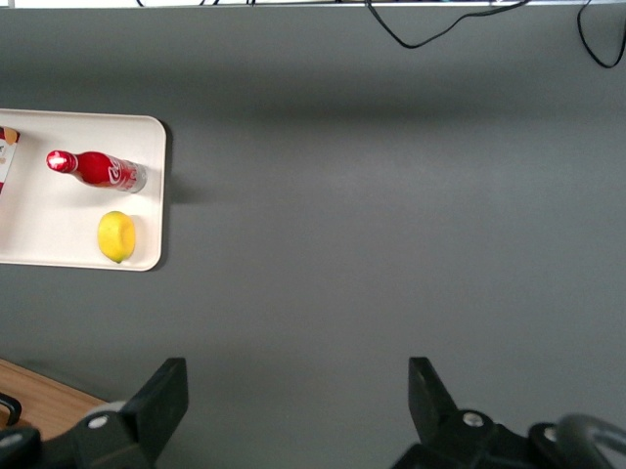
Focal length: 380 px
Question: The bottle less wide than 8 cm? Reply YES or NO.
Answer: YES

